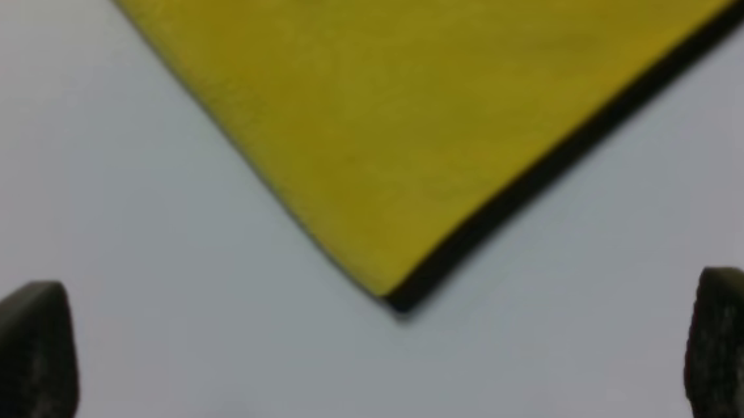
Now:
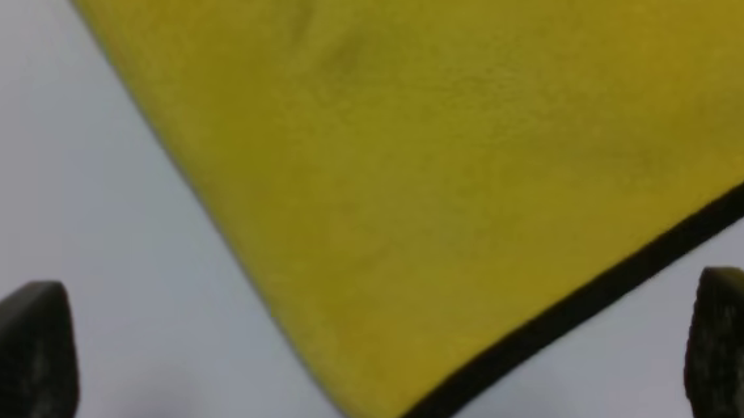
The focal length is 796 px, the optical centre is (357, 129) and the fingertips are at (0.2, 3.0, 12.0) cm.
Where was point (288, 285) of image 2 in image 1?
[297, 178]
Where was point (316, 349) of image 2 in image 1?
[326, 229]
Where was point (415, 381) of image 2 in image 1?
[413, 247]
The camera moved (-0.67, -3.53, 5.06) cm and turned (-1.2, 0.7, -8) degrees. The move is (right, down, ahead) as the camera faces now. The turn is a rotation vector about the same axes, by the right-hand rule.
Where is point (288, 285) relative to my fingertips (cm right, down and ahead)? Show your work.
In image 1: (297, 178)
Lens distortion: small
With the camera's turn undone = (297, 178) rotated by (1.2, -0.7, 8) degrees = (282, 152)
Disparity in y = 152 - 285 = -133 px
Pixels from centre = 152 - 129 = 23 px
Depth = (focal length · move down - pixels from centre · move ahead) / disparity = (796 · (-3.53) - 23 · 5.06) / (-133) = (-2809.88 - 116.38) / (-133) = -2926.26 / (-133) = 22.0 cm
Right of the camera = (x - centre x) · depth / focal length = (288 - 357) · 22.0 / 796 = -1.9 cm
Down from the camera = (y - centre y) · depth / focal length = (285 - 129) · 22.0 / 796 = 4.3 cm
From the fingertips = (right, down, depth) - fingertips = (-1.9, 4.3, 22.0) - (0.2, 3.0, 12.0) = (-2.1, 1.3, 10.0) cm
Between the fingers? no
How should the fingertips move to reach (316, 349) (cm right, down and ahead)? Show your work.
In image 1: (326, 229)
Lens distortion: small
With the camera's turn undone = (326, 229) rotated by (1.2, -0.7, 8) degrees = (304, 206)
Disparity in y = 206 - 349 = -143 px
Pixels from centre = 206 - 129 = 77 px
Depth = (focal length · move down - pixels from centre · move ahead) / disparity = (796 · (-3.53) - 77 · 5.06) / (-143) = (-2809.88 - 389.62) / (-143) = -3199.5 / (-143) = 22.4 cm
Right of the camera = (x - centre x) · depth / focal length = (316 - 357) · 22.4 / 796 = -1.2 cm
Down from the camera = (y - centre y) · depth / focal length = (349 - 129) · 22.4 / 796 = 6.2 cm
From the fingertips = (right, down, depth) - fingertips = (-1.2, 6.2, 22.4) - (0.2, 3.0, 12.0) = (-1.4, 3.2, 10.4) cm
Between the fingers? no
